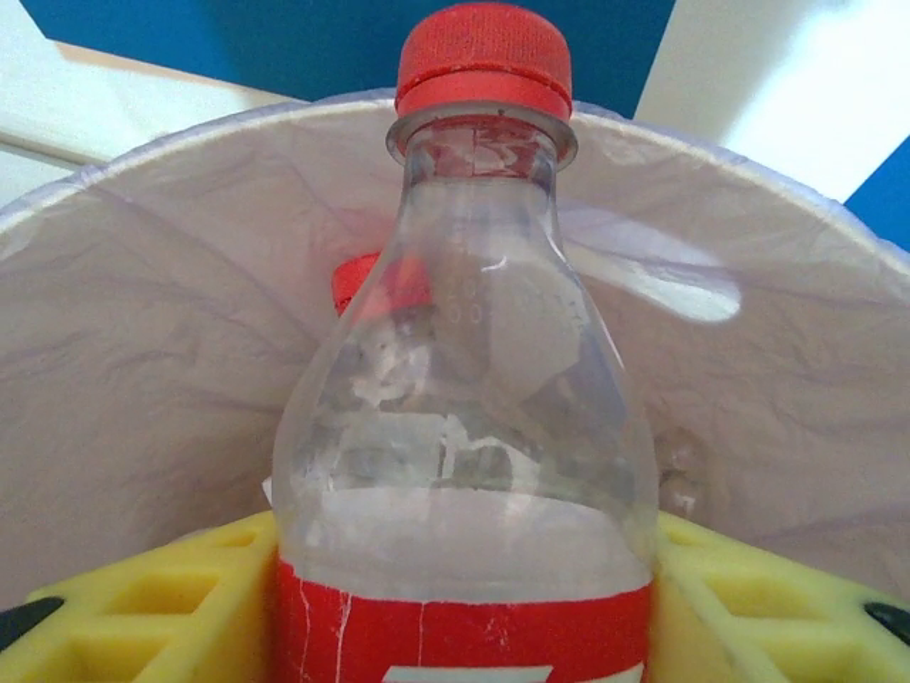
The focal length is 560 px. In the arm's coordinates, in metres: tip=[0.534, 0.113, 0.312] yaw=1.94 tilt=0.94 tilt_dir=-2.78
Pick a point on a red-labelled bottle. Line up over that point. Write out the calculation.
Red-labelled bottle: at (465, 473)
Spot straight below the gripper: (460, 541)
Error right in the image: about -0.001 m
Error up in the image: about 0.003 m
Image right, in the arm's axes = (cos(yaw), sin(yaw)) = (cos(1.94), sin(1.94)) = (-0.361, 0.933)
Image up, in the arm's axes = (-sin(yaw), cos(yaw)) = (-0.933, -0.361)
Move = error right * image right + error up * image up = -0.001 * (-0.361, 0.933) + 0.003 * (-0.933, -0.361) = (-0.002, -0.002) m
New position = tip + move = (0.534, 0.113) + (-0.002, -0.002) = (0.532, 0.111) m
Length of the move = sqrt((-0.002)^2 + (-0.002)^2) = 0.003 m
Already lined up (within 0.02 m)? 0.003 < 0.02, so yes
